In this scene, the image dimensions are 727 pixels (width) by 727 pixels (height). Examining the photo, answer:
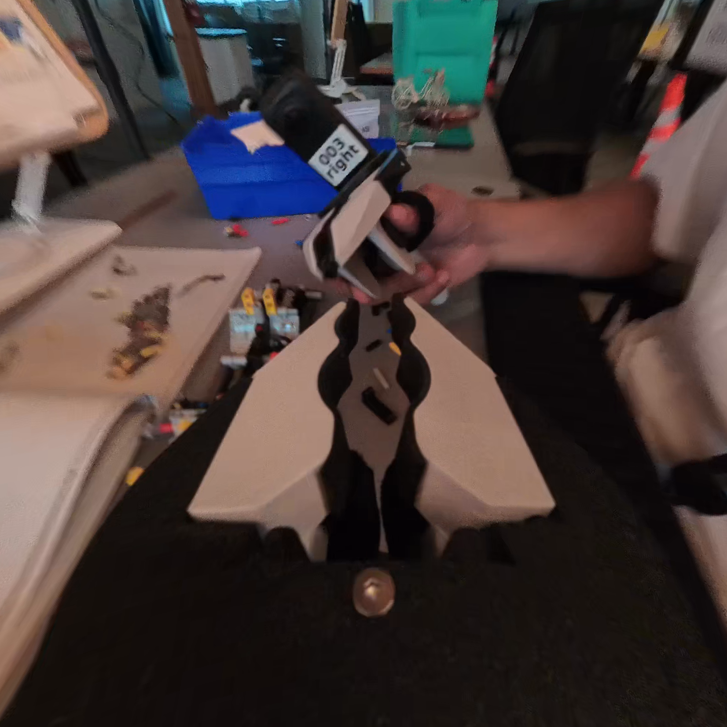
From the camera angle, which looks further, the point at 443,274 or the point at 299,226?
the point at 299,226

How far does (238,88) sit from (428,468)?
5.839 m

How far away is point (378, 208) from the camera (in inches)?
7.50

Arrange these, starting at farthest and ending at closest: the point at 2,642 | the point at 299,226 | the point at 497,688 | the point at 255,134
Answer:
the point at 299,226, the point at 255,134, the point at 2,642, the point at 497,688

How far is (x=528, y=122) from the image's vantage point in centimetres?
110.0

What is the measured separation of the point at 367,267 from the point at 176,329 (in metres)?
0.210

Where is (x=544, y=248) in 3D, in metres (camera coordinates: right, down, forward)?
(0.170, -0.109, 0.318)

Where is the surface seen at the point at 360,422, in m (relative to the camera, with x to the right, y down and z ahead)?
(-0.001, 0.043, 0.267)

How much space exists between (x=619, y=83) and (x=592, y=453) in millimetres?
1140

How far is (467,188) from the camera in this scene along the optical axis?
1.965 feet

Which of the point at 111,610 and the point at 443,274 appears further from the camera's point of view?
the point at 443,274

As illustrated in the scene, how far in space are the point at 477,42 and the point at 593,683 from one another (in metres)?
1.476

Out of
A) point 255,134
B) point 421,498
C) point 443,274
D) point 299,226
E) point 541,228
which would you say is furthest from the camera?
point 299,226

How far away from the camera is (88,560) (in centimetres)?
7.1

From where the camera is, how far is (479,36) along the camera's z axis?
102.6 centimetres

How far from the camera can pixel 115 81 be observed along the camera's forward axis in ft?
2.142

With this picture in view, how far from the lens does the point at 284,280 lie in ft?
1.335

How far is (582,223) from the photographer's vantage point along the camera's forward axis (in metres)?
0.316

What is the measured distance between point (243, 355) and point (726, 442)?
33.7cm

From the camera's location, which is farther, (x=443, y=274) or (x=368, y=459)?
(x=443, y=274)

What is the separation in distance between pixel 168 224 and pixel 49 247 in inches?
5.52

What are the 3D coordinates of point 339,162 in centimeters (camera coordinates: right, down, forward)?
(-1.9, -16.2, 27.5)

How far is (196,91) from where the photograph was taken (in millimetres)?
3729
